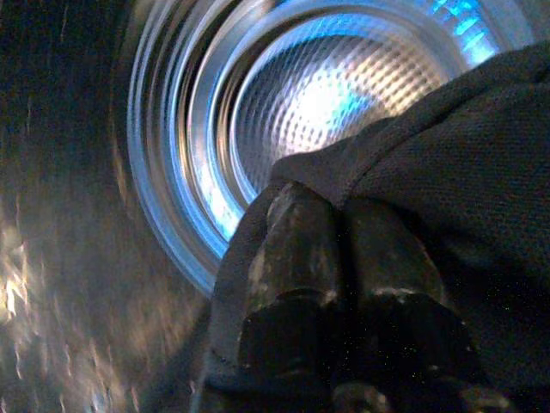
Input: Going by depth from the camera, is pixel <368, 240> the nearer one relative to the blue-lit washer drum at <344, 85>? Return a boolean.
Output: true
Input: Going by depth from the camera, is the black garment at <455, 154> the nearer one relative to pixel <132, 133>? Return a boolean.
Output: true
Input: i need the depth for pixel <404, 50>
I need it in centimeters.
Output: 44.4
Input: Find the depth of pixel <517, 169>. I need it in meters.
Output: 0.060
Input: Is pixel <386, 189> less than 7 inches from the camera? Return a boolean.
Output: true
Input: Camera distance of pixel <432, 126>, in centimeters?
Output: 7.1
